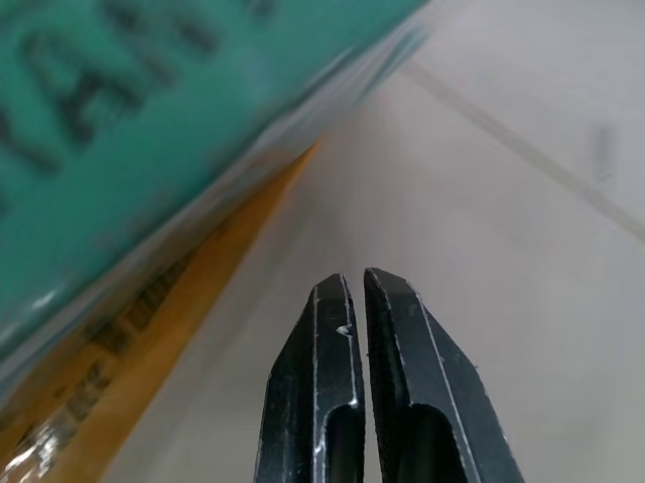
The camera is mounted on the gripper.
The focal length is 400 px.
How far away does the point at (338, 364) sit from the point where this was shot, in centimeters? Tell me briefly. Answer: Measured from the camera, the point at (338, 364) is 6.5 centimeters away.
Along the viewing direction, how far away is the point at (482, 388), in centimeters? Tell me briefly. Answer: The estimated depth of the point at (482, 388) from the camera is 6.4 centimeters.
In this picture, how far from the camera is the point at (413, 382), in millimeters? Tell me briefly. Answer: From the lens, the point at (413, 382) is about 62 millimeters away.
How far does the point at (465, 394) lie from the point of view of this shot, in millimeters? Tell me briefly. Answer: The camera sees the point at (465, 394) at a depth of 61 millimeters.
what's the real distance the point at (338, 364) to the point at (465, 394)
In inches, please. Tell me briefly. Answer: Taking depth into account, the point at (338, 364) and the point at (465, 394) are 0.8 inches apart.
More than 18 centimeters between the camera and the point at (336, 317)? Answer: no
